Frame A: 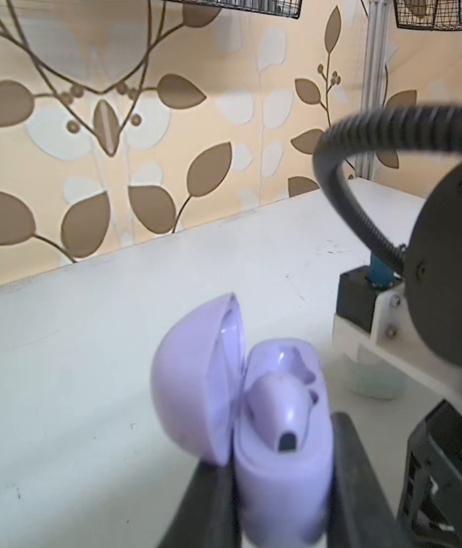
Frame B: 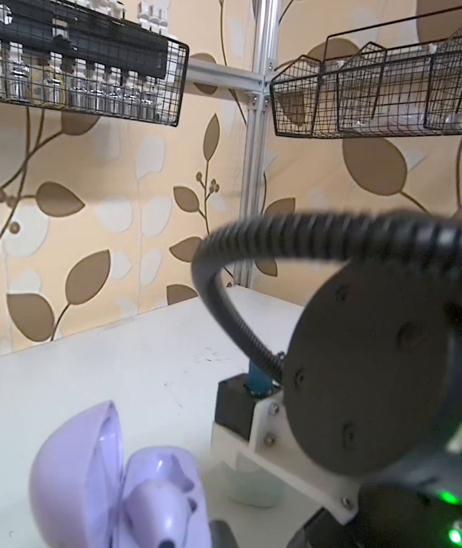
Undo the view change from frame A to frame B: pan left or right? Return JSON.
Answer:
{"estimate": "left"}
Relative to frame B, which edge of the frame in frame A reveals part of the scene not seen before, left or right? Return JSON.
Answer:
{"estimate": "left"}
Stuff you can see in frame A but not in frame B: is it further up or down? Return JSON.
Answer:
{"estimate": "down"}
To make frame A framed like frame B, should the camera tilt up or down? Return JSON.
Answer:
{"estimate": "up"}
